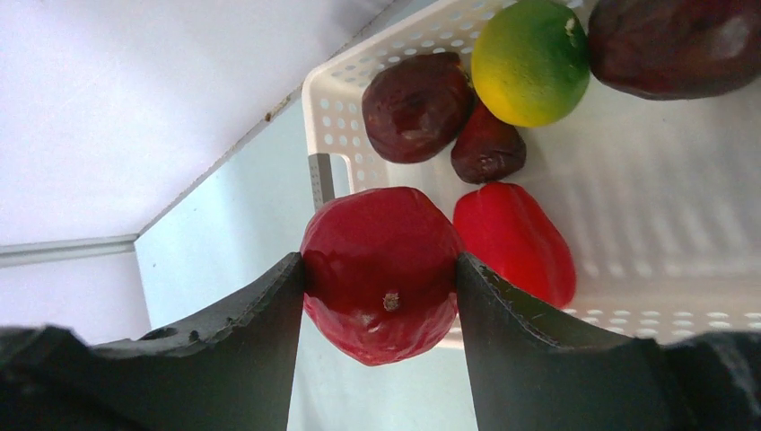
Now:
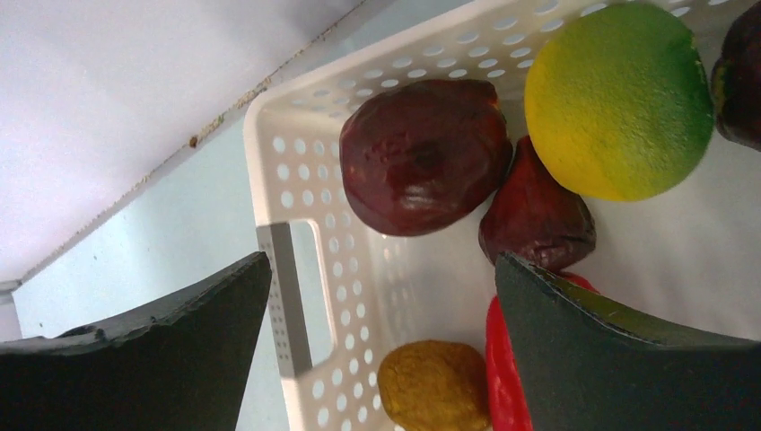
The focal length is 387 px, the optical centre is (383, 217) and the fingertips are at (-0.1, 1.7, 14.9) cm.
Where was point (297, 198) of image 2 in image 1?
[335, 139]
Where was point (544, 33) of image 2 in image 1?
[485, 21]
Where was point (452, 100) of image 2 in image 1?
[429, 65]
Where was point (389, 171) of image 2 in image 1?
[392, 115]
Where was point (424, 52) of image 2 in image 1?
[410, 37]
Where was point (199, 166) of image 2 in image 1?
[271, 135]
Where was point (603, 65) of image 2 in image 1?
[504, 35]
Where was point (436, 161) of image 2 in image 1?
[422, 104]
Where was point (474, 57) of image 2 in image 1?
[445, 38]
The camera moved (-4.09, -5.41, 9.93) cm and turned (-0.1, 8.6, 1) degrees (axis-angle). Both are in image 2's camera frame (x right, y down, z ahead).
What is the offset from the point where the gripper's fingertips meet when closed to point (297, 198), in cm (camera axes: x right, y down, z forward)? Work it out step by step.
Same point in image 1: (335, 139)
Lens distortion: small
Without the rotation = (335, 139) rotated by (0.1, -8.6, -1) degrees = (273, 137)
Shift in y = 137 − 198 = -61 px
Pixels from centre = 137 − 217 = -80 px
Depth = (focal length × move down − pixels from centre × move ahead) / shift = (387 × (-5.41) − (-80) × 9.93) / (-61) = (-2093.67 − (-794.4)) / (-61) = -1299.27 / (-61) = 21.3 cm
Right of the camera = (x − centre x) × depth / focal length = (297 − 383) × 21.3 / 387 = -4.7 cm
Down from the camera = (y − centre y) × depth / focal length = (198 − 217) × 21.3 / 387 = -1.0 cm
From the fingertips = (right, down, depth) − fingertips = (-4.7, -1.0, 21.3) − (-0.1, 1.7, 14.9) = (-4.6, -2.7, 6.4) cm
Between the fingers? no
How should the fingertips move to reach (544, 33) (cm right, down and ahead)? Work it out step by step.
Same point in image 1: (485, 21)
Lens distortion: small
Without the rotation = (485, 21) rotated by (0.1, -8.6, -1) degrees = (422, 24)
Shift in x = 422 − 544 = -122 px
Pixels from centre = 422 − 383 = 39 px
Depth = (focal length × move right − pixels from centre × move ahead) / shift = (387 × (-4.09) − 39 × 9.93) / (-122) = (-1582.83 − 387.27) / (-122) = -1970.1 / (-122) = 16.1 cm
Right of the camera = (x − centre x) × depth / focal length = (544 − 383) × 16.1 / 387 = 6.7 cm
Down from the camera = (y − centre y) × depth / focal length = (33 − 217) × 16.1 / 387 = -7.7 cm
From the fingertips = (right, down, depth) − fingertips = (6.7, -7.7, 16.1) − (-0.1, 1.7, 14.9) = (6.8, -9.4, 1.2) cm
Between the fingers? no
